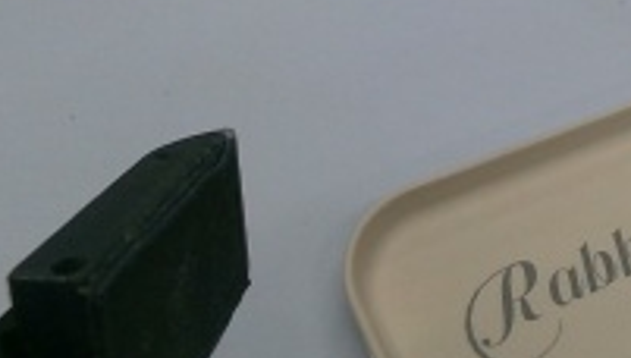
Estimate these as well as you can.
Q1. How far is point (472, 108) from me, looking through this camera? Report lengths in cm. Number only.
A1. 27

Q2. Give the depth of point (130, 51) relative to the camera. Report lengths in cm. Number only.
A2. 32

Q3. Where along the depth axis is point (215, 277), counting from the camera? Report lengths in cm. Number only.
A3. 9

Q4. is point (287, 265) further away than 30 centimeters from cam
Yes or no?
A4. no

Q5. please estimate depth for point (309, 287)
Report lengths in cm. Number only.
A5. 22

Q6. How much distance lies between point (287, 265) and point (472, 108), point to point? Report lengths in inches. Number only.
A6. 4

